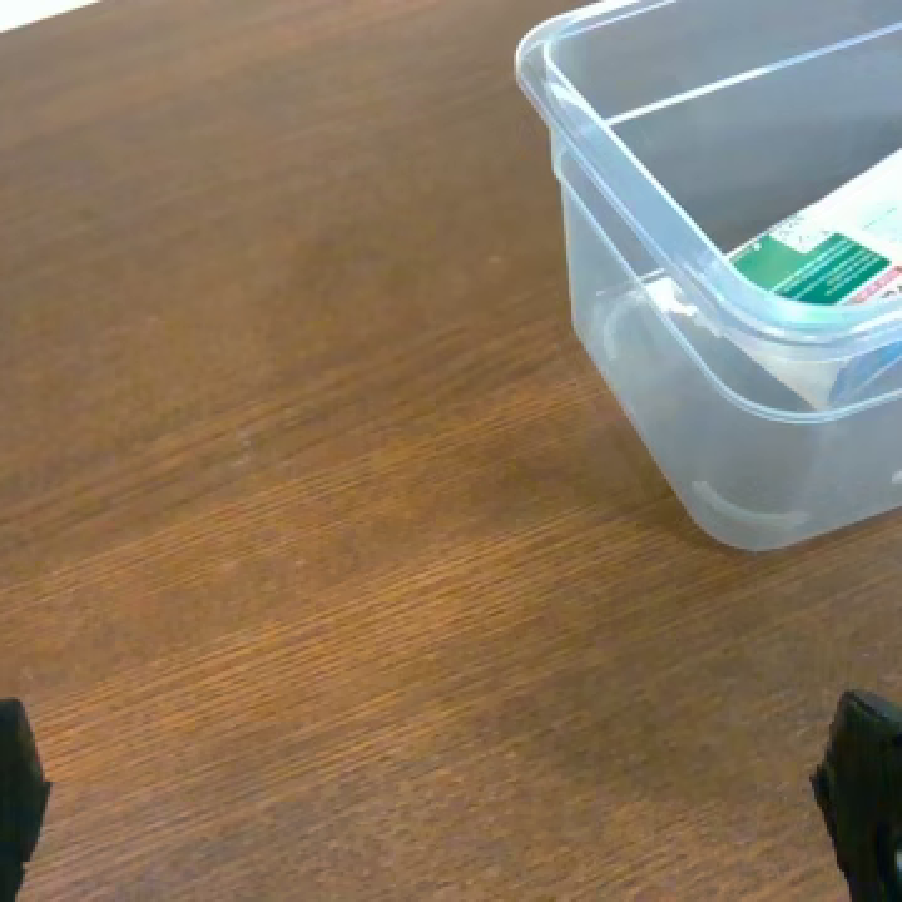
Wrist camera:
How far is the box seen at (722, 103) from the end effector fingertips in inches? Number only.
8.8
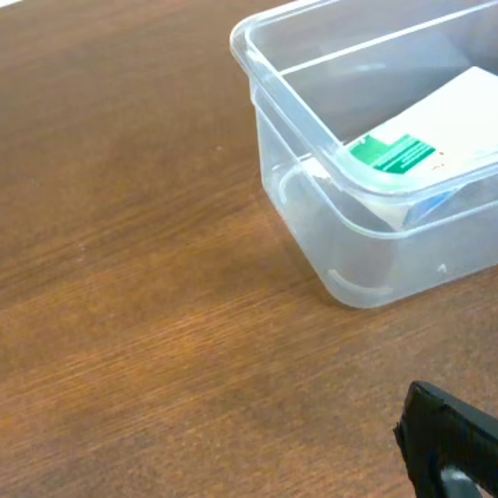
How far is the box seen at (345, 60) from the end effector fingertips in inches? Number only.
8.7
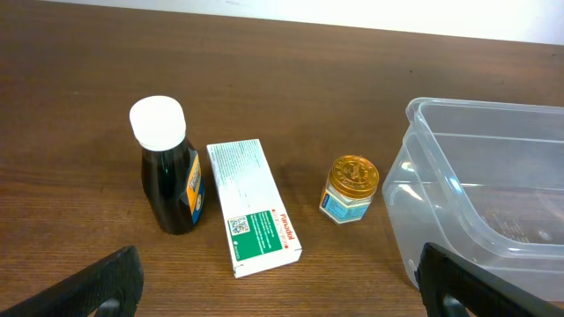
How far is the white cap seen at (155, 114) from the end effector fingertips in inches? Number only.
4.8
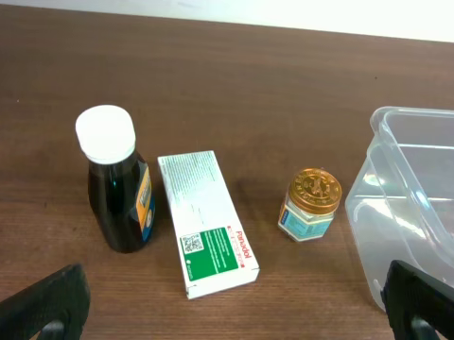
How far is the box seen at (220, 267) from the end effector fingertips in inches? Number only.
4.6
